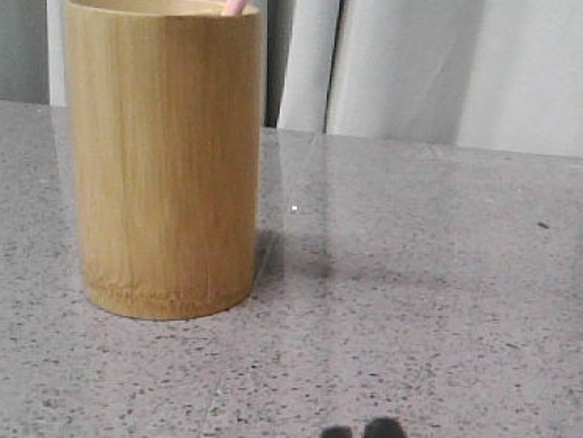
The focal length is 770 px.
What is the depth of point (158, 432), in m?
0.26
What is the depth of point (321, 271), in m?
0.40
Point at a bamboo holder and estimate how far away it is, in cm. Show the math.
Location: (161, 71)
Endpoints: (74, 155), (257, 155)
Span in the image = 257 - 74 = 183 px
Real span ≈ 7.5 cm
Distance = focal length · real span / span in the image = 770 · 7.5 / 183 = 31.6 cm
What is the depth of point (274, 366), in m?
0.31
